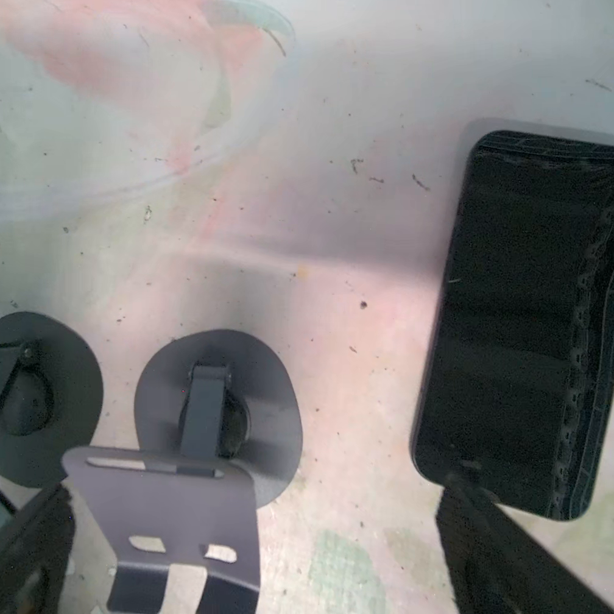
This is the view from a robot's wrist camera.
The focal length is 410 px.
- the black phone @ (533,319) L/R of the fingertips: right
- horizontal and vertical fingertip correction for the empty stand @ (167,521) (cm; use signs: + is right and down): -2.6, 4.7
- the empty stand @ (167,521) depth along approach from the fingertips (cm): 2.7
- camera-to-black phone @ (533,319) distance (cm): 17.8
